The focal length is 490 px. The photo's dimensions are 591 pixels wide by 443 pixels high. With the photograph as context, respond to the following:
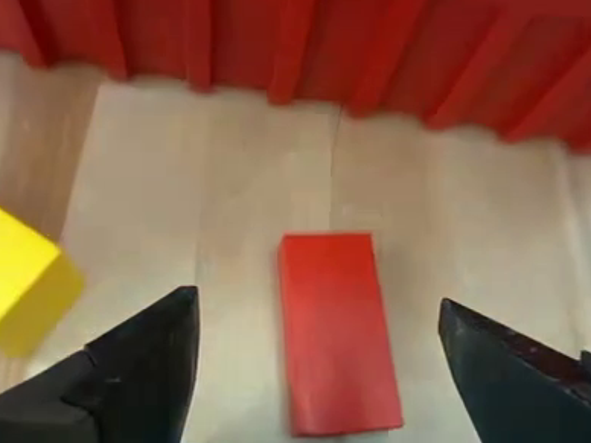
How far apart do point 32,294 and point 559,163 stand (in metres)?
0.201

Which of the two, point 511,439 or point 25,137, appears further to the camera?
point 25,137

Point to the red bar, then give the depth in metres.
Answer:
[335, 331], 0.149 metres

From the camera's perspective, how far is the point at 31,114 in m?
0.181

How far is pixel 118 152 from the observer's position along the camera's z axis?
179 millimetres

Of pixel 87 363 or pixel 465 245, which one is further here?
pixel 465 245

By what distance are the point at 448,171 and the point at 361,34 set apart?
0.066m

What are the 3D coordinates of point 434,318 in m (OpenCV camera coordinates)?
(0.047, 0.033, 0.170)

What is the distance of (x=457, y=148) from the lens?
20.3 centimetres

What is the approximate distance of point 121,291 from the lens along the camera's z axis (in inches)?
6.21

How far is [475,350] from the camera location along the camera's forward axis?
0.087m

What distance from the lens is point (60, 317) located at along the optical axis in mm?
150

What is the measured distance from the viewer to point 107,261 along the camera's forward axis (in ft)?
0.529

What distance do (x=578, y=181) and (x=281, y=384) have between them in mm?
146

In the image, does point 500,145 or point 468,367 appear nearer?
point 468,367

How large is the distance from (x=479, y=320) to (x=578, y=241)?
4.97 inches

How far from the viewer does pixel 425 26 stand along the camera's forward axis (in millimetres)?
159

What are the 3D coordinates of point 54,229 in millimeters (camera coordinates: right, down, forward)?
(-82, 3, 163)
